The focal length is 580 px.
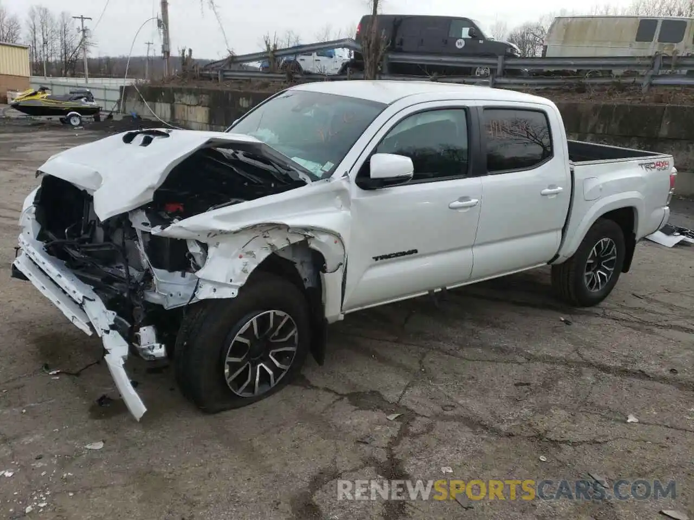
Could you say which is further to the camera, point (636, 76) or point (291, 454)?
point (636, 76)

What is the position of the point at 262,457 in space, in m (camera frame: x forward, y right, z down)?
(3.07, -0.45, 1.05)

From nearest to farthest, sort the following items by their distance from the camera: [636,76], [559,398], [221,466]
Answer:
[221,466]
[559,398]
[636,76]

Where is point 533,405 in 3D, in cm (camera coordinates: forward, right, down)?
(376, 122, 95)

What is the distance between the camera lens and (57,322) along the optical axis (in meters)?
4.50

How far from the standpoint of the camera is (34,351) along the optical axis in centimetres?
403

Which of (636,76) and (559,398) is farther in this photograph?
(636,76)

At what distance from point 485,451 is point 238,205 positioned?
1.93m

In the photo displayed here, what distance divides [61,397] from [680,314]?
527cm

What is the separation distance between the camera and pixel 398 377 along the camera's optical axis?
4020 millimetres

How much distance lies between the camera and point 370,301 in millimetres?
3895

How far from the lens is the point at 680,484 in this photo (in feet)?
10.0

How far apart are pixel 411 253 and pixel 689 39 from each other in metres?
17.1

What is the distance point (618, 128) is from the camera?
10523mm

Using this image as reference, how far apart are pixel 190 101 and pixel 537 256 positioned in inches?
638

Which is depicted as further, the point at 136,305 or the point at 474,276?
the point at 474,276

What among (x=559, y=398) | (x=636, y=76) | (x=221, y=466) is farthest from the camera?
(x=636, y=76)

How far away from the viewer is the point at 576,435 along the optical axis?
345 centimetres

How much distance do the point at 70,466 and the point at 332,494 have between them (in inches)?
52.3

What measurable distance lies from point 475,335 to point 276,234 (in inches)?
90.2

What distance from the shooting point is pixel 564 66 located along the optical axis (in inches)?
497

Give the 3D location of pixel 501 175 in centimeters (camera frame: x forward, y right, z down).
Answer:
(438, 117, -64)

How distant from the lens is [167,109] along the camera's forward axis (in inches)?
792
